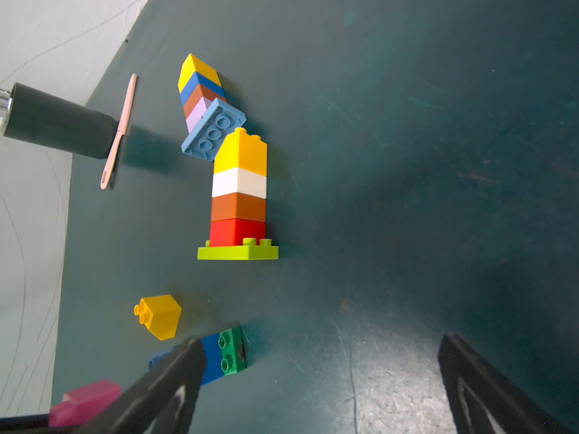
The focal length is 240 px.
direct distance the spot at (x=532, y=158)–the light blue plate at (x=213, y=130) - 9.9 inches
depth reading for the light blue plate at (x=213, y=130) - 10.1 inches
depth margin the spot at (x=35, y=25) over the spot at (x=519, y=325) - 17.9 inches
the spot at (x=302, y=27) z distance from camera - 8.6 inches
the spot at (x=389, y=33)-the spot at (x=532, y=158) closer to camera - the spot at (x=532, y=158)
